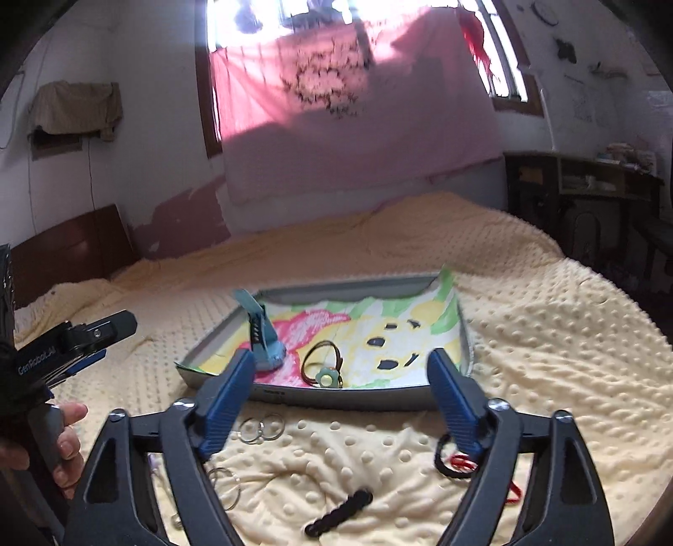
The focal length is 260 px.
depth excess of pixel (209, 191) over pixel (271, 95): 233 mm.
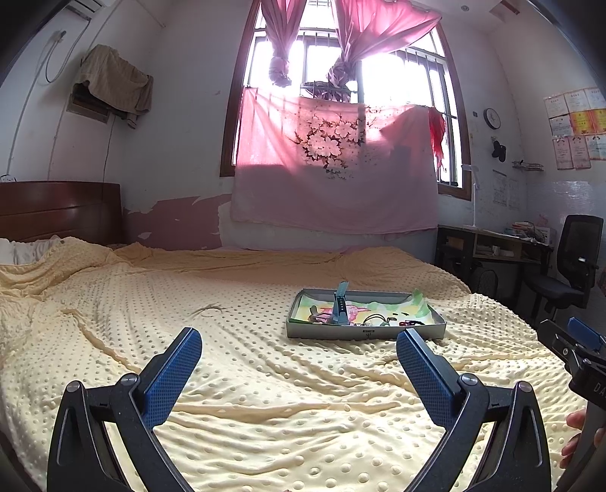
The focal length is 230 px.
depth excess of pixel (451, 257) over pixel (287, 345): 824 mm.
